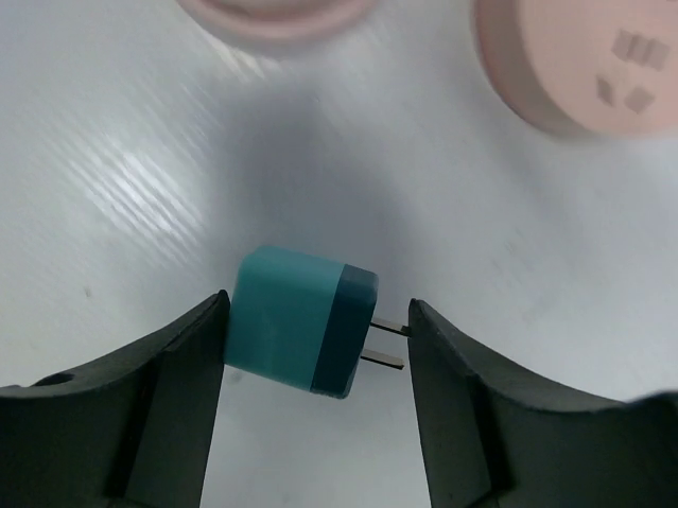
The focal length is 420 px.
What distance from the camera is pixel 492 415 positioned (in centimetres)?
6.7

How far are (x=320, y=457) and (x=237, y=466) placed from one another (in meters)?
0.043

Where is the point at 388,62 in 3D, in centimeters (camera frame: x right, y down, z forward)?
(1.9, -7.3, 15.7)

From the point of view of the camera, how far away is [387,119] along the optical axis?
164 mm

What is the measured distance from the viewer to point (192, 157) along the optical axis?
0.514 feet

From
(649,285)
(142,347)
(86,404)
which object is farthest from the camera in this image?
(649,285)

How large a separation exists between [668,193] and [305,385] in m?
0.195

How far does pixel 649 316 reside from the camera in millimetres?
221

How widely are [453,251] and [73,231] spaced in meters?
0.157

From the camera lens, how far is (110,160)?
0.500ft

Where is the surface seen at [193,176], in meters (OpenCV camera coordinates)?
(-0.056, -0.030, 0.159)

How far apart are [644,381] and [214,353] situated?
0.245m

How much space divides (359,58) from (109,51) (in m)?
0.087

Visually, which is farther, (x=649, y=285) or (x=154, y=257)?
(x=649, y=285)

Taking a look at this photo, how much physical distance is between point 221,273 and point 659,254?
0.704 ft

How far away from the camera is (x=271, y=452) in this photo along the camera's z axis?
0.686ft

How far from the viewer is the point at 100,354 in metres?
0.177

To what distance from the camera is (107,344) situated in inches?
6.92

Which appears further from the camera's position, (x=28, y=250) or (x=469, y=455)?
(x=28, y=250)

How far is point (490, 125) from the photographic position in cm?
17.2

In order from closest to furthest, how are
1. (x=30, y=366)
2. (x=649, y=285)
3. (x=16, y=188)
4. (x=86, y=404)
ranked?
(x=86, y=404)
(x=16, y=188)
(x=30, y=366)
(x=649, y=285)

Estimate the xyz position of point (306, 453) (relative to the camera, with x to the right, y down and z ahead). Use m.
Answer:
(-0.017, 0.103, 0.213)

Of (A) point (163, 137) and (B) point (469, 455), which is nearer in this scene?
(B) point (469, 455)
